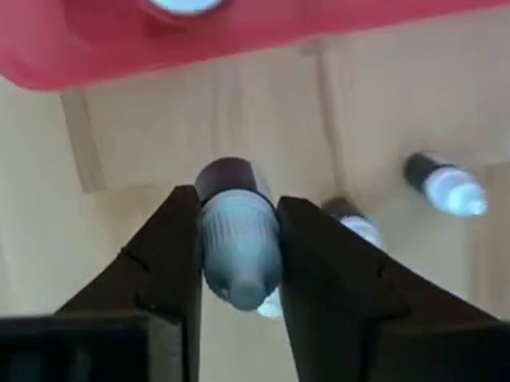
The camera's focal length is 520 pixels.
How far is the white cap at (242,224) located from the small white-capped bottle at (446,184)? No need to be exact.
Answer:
15 cm
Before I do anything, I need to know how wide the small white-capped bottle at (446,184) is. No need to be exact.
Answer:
2 cm
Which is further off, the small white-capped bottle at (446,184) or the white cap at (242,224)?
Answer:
The small white-capped bottle
